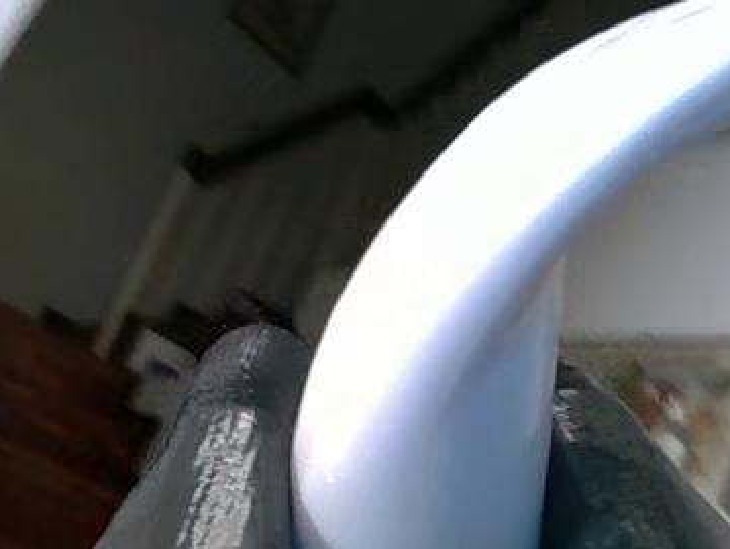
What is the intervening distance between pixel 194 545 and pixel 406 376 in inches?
0.76

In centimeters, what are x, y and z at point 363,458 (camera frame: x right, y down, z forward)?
(0.0, 1.4, 6.0)

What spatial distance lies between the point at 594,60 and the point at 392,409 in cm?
3.1

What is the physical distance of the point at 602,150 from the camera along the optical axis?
0.06 meters

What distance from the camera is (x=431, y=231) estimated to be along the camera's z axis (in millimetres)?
63

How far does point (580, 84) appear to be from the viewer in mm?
66

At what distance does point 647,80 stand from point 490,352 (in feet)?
0.08

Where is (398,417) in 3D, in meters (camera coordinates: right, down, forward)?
(0.002, 0.010, 0.060)

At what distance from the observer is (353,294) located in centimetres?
6.6

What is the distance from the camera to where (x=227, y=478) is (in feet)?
0.20

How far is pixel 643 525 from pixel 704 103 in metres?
0.03

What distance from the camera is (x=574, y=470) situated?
0.215ft

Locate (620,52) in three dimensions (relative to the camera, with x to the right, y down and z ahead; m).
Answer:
(0.019, -0.017, 0.067)

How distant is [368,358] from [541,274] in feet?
0.04

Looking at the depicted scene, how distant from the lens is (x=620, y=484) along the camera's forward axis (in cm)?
6.4

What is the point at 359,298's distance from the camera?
6.5cm

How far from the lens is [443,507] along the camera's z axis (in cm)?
6.0
